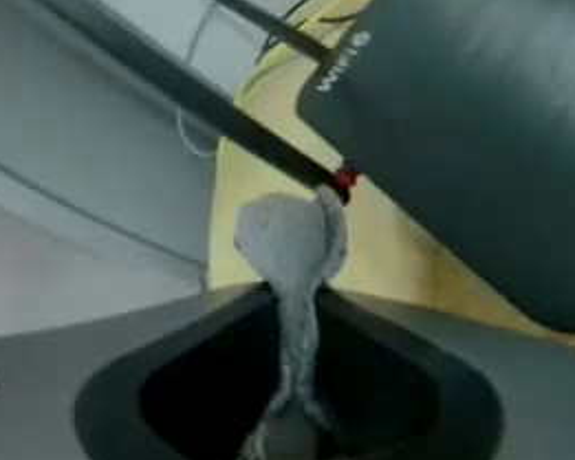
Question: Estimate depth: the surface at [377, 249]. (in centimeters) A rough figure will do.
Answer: About 16cm.

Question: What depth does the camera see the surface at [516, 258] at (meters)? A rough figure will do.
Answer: About 0.08m from the camera.

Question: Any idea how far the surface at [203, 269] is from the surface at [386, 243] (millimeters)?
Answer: I get 247mm.

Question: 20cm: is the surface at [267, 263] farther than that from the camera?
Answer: no

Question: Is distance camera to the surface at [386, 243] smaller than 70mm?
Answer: no

